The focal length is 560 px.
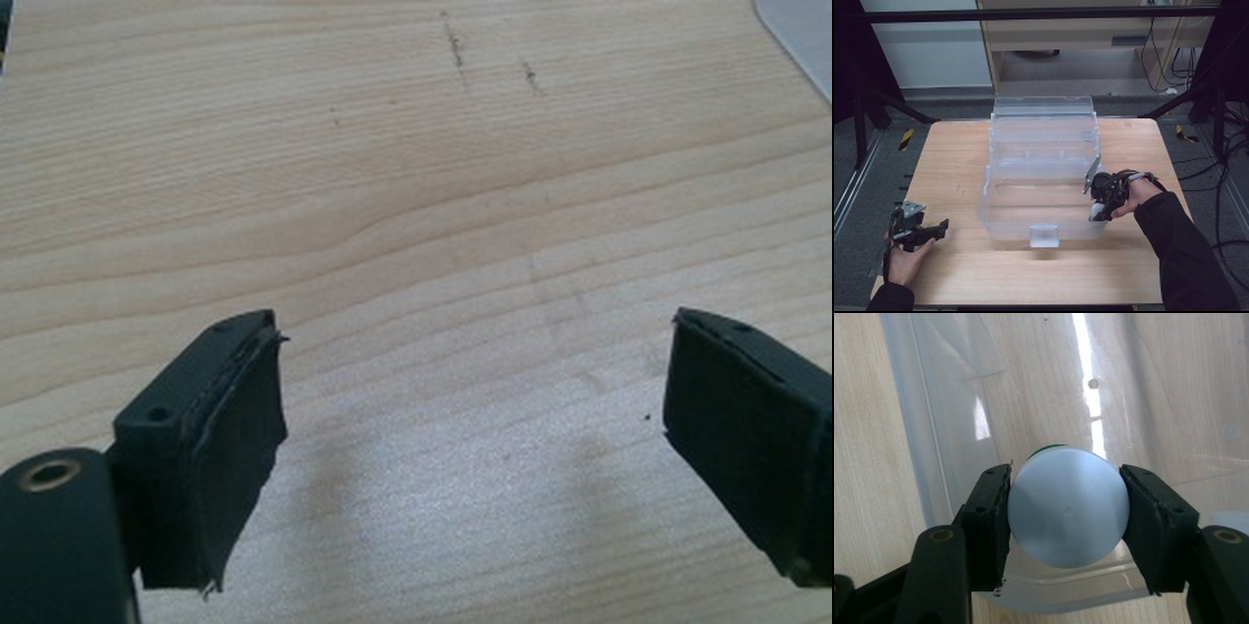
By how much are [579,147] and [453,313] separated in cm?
6.5

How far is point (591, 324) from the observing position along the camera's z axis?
136mm

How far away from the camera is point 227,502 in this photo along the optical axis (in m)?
0.076

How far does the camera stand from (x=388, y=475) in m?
0.121

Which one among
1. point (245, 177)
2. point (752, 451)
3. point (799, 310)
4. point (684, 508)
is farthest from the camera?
point (245, 177)

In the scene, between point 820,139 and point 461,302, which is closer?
point 461,302

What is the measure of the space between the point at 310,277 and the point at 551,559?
86 millimetres

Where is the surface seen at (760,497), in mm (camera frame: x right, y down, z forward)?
(46, 25, 74)

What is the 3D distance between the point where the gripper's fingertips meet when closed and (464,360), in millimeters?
21

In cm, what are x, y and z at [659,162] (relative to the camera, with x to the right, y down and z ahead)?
(6.9, -4.2, 15.9)

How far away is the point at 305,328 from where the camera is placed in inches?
5.41

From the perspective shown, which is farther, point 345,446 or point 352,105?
point 352,105

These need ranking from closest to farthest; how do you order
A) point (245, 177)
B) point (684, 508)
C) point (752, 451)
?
point (752, 451)
point (684, 508)
point (245, 177)

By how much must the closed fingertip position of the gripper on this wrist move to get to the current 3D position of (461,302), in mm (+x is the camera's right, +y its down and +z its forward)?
(1, -9, 27)

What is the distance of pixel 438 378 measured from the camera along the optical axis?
0.131 meters

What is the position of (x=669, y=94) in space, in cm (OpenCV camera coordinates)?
(7.7, -6.6, 17.1)

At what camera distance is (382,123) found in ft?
0.552

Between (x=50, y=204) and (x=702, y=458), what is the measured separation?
17.1 centimetres

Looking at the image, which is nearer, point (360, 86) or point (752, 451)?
point (752, 451)

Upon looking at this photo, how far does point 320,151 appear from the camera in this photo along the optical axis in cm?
16.4

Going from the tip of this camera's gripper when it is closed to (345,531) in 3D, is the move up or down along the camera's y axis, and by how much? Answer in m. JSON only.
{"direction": "down", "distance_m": 0.039}

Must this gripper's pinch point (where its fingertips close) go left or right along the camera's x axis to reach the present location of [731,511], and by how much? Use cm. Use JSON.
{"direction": "right", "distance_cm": 3.6}

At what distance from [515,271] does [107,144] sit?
126 millimetres

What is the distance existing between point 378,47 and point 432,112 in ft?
0.113

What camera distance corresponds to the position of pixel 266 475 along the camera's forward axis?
0.296 ft

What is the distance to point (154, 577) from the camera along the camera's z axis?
0.069 meters

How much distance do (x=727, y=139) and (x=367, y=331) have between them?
0.389 ft
